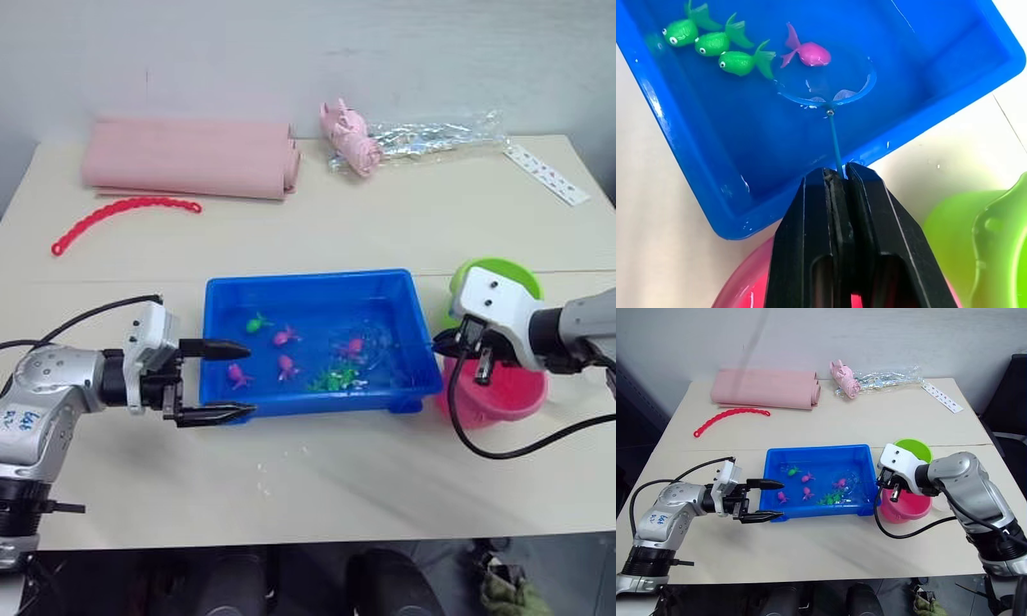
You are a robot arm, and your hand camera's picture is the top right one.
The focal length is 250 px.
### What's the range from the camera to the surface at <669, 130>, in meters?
Roughly 0.104 m.

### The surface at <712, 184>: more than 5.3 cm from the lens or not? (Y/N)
Y

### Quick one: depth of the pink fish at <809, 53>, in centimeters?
About 18.4 cm.

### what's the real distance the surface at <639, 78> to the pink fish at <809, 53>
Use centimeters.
Close to 11.2 cm.

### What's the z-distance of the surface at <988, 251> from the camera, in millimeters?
Approximately 121 mm.

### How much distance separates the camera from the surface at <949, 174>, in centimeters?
22.1 cm from the camera.

